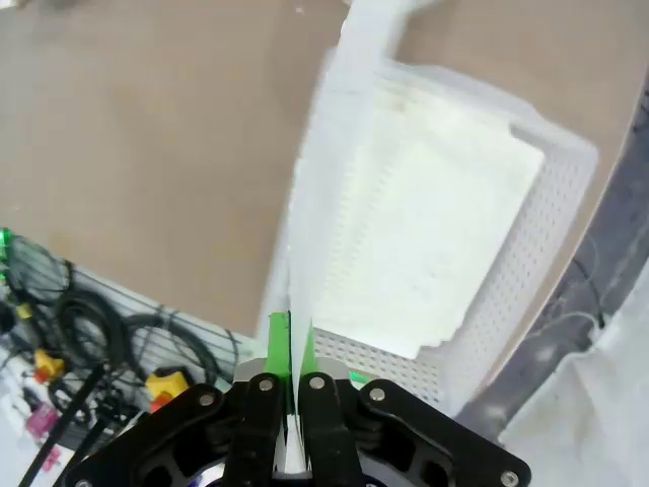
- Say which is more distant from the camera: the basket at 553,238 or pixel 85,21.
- Pixel 85,21
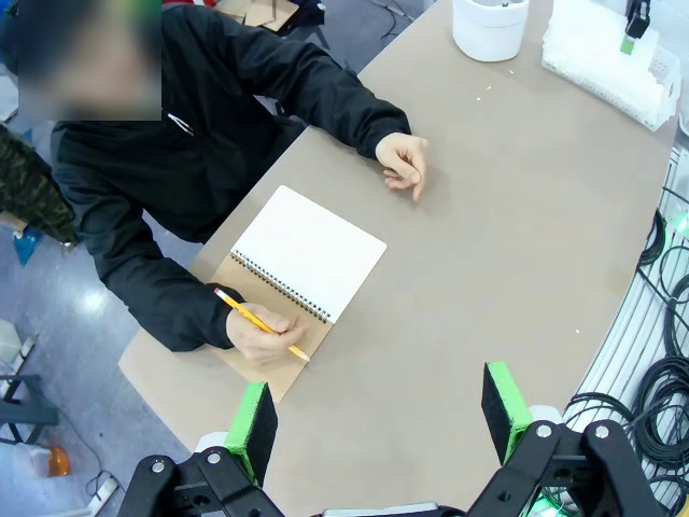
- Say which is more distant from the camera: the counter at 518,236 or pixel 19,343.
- Pixel 19,343
